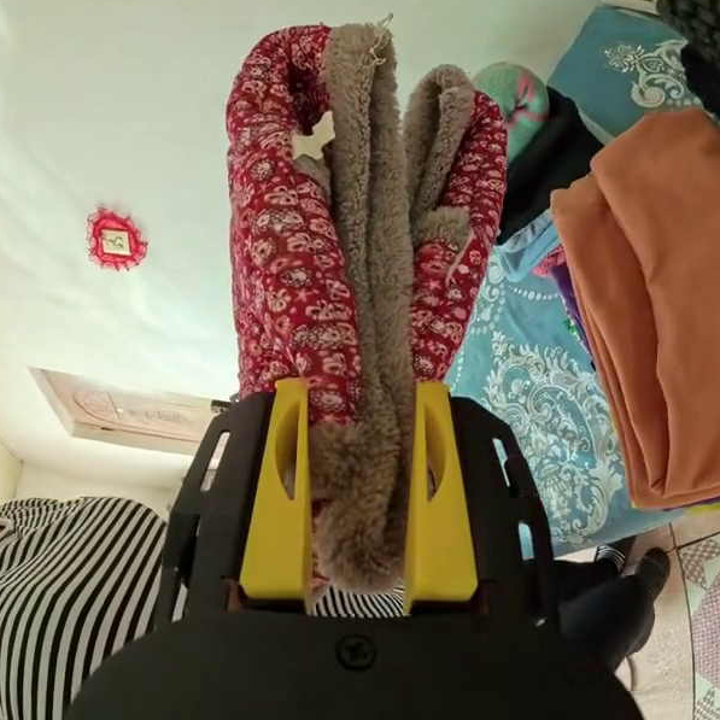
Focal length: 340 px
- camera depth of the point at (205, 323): 155 centimetres
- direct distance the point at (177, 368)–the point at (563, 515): 199 centimetres
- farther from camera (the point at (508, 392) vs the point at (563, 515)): The point at (508, 392)
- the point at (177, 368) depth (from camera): 184 centimetres
